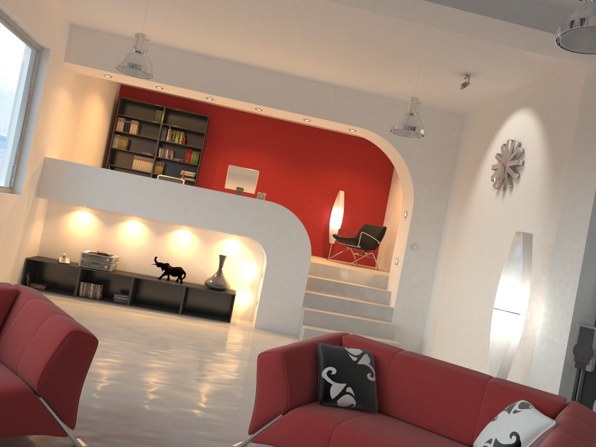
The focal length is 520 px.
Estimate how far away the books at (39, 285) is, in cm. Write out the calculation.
Opposite edges: (30, 284), (47, 287)
Physical size ≈ 22.7 cm
Apparent size = √((47 - 30)² + (287 - 284)²) = 17 px
Distance from the camera = focal length · physical size / apparent size = 520 · 22.7 / 17 = 694.4 cm
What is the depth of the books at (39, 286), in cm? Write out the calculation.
Opposite edges: (30, 285), (47, 287)
Physical size ≈ 23.0 cm
Apparent size = √((47 - 30)² + (287 - 285)²) = 17 px
Distance from the camera = focal length · physical size / apparent size = 520 · 23.0 / 17 = 703.5 cm
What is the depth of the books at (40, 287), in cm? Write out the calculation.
Opposite edges: (30, 286), (47, 287)
Physical size ≈ 22.1 cm
Apparent size = √((47 - 30)² + (287 - 286)²) = 17 px
Distance from the camera = focal length · physical size / apparent size = 520 · 22.1 / 17 = 676.0 cm
